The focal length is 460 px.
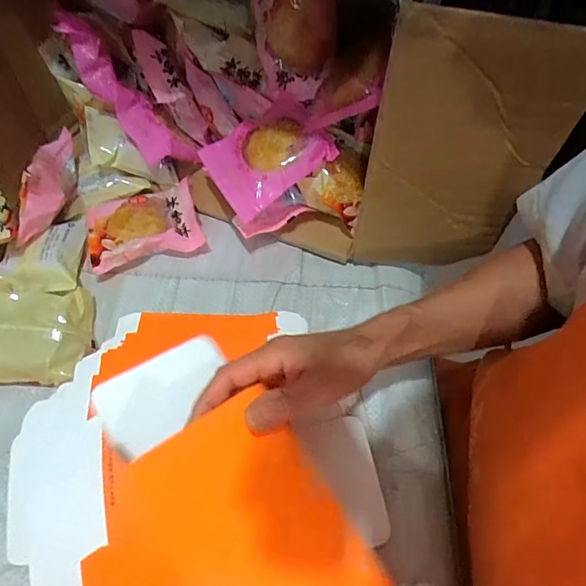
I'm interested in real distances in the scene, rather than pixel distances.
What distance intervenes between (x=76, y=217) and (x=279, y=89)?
0.27 m

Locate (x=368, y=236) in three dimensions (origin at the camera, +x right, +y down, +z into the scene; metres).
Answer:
(0.075, -0.056, 0.458)

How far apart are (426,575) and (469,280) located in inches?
8.97

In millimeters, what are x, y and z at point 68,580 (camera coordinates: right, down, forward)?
(-165, 211, 337)

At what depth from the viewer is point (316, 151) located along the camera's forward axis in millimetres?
455

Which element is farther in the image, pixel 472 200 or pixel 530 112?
pixel 472 200

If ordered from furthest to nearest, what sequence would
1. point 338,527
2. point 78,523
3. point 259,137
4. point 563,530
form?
1. point 259,137
2. point 78,523
3. point 338,527
4. point 563,530

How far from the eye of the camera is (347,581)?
0.27 meters

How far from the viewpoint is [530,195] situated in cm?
36.4

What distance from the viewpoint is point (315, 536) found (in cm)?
27.9

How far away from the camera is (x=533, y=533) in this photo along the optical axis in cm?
24.9

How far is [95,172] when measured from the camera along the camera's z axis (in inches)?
20.42

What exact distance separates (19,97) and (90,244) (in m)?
0.18

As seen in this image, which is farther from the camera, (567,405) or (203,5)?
(203,5)

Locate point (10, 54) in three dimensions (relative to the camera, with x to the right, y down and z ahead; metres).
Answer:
(-0.300, -0.253, 0.486)

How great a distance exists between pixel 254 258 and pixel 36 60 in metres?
0.33

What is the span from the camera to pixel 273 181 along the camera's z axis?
44.6cm

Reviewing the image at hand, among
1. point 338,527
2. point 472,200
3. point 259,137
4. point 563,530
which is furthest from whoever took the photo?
point 259,137

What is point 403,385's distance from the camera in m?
0.42

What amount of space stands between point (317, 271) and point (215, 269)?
0.11 meters

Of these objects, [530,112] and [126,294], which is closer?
[530,112]

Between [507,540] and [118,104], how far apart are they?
20.71 inches

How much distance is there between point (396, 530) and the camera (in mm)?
361
